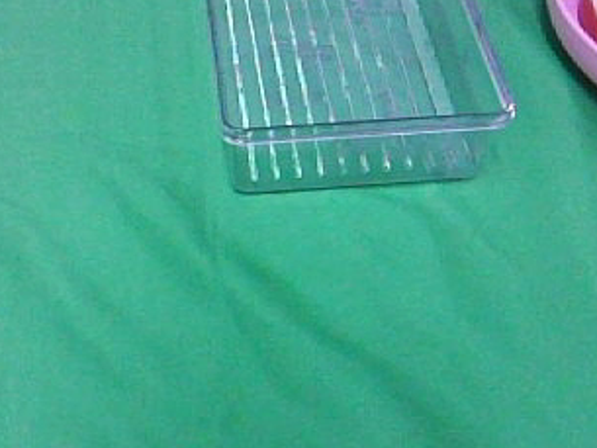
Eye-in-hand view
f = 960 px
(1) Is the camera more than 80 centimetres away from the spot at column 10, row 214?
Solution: nope
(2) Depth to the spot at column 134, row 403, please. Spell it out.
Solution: thirty-nine centimetres
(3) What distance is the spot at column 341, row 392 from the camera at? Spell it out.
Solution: forty centimetres
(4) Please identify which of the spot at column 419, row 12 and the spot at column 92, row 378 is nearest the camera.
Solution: the spot at column 92, row 378
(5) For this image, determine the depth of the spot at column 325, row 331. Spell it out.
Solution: forty-two centimetres
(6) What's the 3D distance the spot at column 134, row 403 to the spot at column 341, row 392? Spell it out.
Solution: eight centimetres
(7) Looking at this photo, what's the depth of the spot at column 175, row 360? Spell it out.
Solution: forty centimetres
